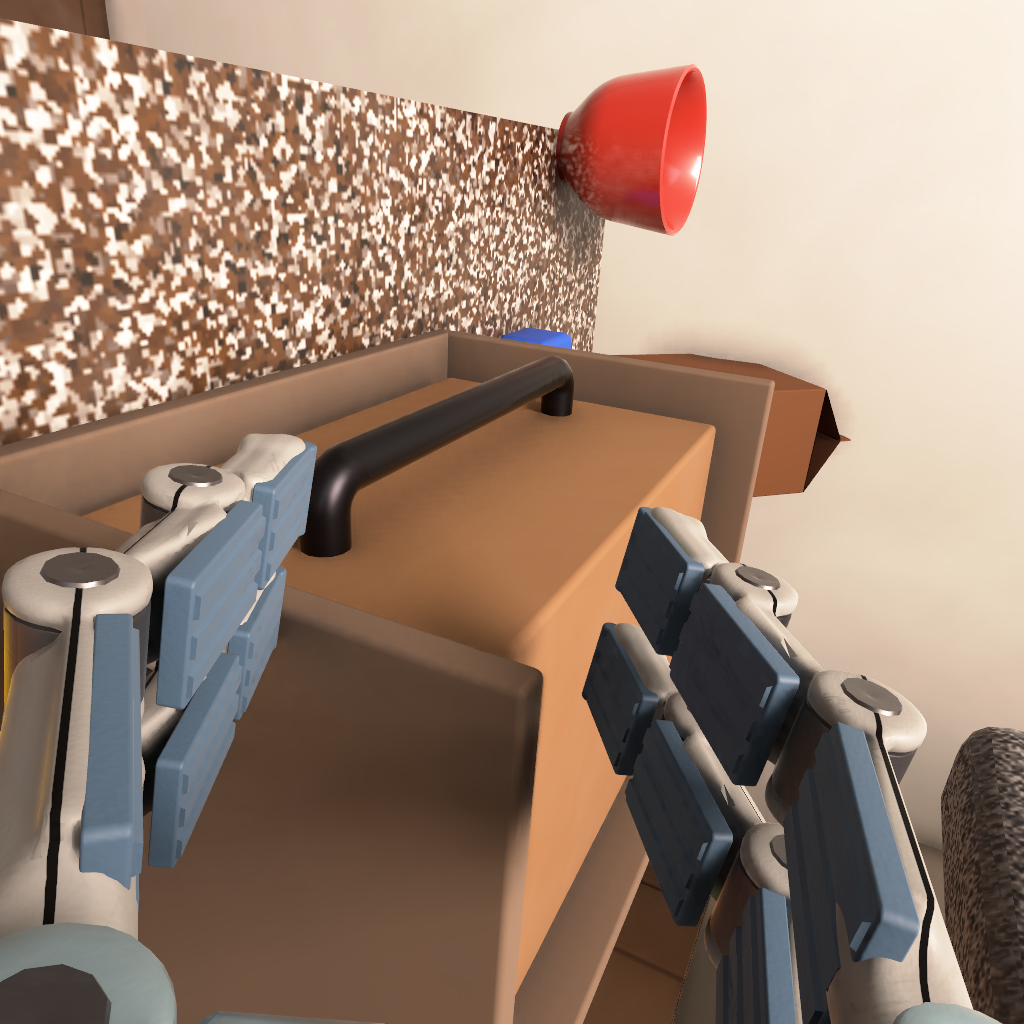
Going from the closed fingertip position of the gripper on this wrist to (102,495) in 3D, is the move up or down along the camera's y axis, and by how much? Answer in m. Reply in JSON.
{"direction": "up", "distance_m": 0.026}

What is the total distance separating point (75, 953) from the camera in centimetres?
4.7

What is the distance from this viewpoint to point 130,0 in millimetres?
1131

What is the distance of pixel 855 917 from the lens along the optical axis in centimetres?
7.0

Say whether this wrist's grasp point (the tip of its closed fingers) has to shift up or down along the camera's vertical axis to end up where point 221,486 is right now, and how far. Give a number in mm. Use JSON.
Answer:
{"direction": "up", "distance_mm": 24}

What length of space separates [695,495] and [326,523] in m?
0.20

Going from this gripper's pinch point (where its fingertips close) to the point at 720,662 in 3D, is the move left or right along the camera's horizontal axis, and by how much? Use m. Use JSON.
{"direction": "right", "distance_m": 0.042}

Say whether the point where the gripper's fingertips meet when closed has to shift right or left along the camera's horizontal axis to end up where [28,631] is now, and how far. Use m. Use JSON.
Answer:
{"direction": "left", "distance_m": 0.041}

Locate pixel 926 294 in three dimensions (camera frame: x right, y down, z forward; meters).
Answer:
(0.440, -0.231, 0.812)

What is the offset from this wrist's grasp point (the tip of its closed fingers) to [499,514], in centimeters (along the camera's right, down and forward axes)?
(0.5, -1.9, 11.7)

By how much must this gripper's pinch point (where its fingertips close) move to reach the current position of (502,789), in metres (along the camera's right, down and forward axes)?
(0.008, 0.035, 0.005)

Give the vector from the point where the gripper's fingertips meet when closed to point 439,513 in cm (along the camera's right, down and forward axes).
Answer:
(-1.5, -2.0, 11.5)

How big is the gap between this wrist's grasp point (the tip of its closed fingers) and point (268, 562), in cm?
3.8

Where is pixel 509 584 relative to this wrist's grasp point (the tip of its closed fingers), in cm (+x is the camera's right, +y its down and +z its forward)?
(0.9, 0.1, 7.2)

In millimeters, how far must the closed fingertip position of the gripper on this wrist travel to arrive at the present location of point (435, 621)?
54

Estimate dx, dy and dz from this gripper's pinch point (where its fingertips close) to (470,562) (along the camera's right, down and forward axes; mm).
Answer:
(-3, -5, 83)

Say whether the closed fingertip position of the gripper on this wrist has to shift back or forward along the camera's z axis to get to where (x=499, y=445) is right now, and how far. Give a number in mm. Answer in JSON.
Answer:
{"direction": "forward", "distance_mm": 185}

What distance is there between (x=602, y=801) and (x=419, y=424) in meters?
0.19

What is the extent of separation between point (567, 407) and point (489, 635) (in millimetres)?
204

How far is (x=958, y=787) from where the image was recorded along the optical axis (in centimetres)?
52.7
